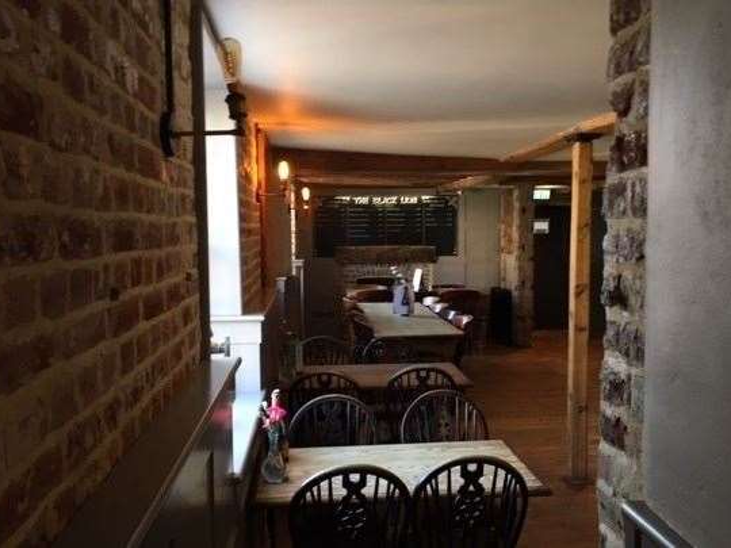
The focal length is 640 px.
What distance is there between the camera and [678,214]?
1075 mm

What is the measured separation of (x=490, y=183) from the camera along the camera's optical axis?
352 inches

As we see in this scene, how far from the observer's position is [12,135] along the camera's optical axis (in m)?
0.79

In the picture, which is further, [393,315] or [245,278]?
[393,315]

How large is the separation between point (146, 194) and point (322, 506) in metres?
1.48

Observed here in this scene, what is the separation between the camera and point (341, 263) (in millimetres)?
10101

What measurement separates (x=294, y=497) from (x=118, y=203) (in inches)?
58.2

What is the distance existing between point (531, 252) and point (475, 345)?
159 cm

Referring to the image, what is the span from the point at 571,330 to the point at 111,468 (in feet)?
11.4

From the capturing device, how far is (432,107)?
3.98m

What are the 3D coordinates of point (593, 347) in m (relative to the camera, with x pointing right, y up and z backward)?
(3.21, -1.03, -8.90)

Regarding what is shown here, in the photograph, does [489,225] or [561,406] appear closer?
[561,406]

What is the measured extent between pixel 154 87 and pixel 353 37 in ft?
4.01

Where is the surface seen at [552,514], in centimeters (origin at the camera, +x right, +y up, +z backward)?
(111, -142, -374)

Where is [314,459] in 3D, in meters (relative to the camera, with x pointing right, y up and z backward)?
(-0.23, -0.83, -2.86)

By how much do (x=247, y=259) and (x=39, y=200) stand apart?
2.77m

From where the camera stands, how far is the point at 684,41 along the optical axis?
106 cm

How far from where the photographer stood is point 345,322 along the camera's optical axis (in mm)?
7864

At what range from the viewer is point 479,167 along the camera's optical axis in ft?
22.3

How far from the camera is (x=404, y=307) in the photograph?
6.40m

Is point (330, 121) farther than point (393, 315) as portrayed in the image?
No

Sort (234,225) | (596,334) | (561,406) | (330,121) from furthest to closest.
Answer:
1. (596,334)
2. (561,406)
3. (330,121)
4. (234,225)

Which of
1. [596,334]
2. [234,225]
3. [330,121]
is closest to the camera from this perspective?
[234,225]
